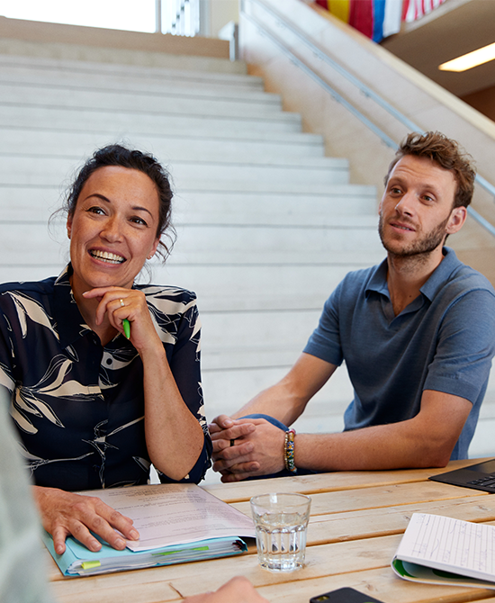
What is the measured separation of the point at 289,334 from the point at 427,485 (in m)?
1.53

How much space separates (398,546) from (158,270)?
2.08 metres

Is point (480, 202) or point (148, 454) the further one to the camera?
point (480, 202)

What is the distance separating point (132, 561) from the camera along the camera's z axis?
731mm

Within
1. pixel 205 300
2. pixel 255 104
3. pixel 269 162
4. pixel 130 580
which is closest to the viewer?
pixel 130 580

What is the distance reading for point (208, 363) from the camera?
232cm

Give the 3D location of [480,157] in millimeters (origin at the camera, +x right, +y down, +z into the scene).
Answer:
(1125, -694, 3021)

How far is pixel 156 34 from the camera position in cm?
569

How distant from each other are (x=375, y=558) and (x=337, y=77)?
13.4 ft

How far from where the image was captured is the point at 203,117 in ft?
14.3

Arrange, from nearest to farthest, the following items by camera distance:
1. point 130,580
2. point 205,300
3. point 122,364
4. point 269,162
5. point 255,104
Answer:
point 130,580, point 122,364, point 205,300, point 269,162, point 255,104

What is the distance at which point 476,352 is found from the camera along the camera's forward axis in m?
1.31

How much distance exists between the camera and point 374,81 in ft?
13.1

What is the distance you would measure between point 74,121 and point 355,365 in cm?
286

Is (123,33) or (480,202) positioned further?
(123,33)

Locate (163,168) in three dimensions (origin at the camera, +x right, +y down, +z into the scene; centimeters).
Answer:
(-18, -28, 133)

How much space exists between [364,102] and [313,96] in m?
0.67

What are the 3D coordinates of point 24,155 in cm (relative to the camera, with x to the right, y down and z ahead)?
(-115, -75, 321)

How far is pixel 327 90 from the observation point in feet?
14.5

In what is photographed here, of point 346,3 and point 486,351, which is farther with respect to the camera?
point 346,3

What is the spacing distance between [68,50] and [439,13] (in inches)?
113

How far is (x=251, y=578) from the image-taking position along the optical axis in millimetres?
699

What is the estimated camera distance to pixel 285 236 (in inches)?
126
